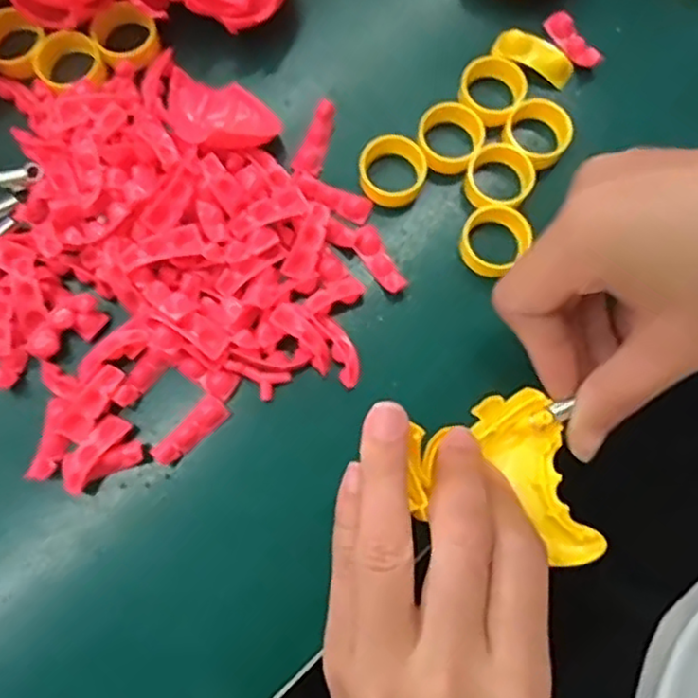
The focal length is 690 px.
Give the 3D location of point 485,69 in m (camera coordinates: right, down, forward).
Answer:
(0.055, -0.113, 0.277)

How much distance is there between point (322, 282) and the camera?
260 millimetres

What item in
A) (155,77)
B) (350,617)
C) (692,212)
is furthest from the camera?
(155,77)

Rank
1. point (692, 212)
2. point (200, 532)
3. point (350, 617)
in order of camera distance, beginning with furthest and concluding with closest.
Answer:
point (200, 532), point (350, 617), point (692, 212)

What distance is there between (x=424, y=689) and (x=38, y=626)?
135 mm

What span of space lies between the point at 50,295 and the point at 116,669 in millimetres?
133

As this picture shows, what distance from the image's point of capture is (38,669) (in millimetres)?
236

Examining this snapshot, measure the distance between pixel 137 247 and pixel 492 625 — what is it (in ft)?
0.553

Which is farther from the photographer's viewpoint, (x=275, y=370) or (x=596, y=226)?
(x=275, y=370)

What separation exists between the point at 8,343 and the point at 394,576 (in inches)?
6.21

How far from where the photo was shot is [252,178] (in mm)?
250

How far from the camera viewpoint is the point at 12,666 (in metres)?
0.236

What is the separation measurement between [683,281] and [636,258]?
0.013 m

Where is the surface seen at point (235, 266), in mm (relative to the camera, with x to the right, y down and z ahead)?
(-42, -30, 252)

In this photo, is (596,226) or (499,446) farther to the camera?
(499,446)

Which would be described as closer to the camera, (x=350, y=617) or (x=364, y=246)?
(x=350, y=617)

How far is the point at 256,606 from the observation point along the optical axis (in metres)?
0.241

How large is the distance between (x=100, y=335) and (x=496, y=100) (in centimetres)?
18.7

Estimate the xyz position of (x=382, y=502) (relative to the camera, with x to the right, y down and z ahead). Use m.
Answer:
(0.010, 0.046, 0.207)

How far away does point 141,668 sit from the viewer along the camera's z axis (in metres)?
0.236

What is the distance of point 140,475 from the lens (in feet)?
0.805

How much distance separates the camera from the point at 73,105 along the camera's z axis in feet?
0.860

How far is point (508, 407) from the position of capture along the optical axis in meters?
0.242
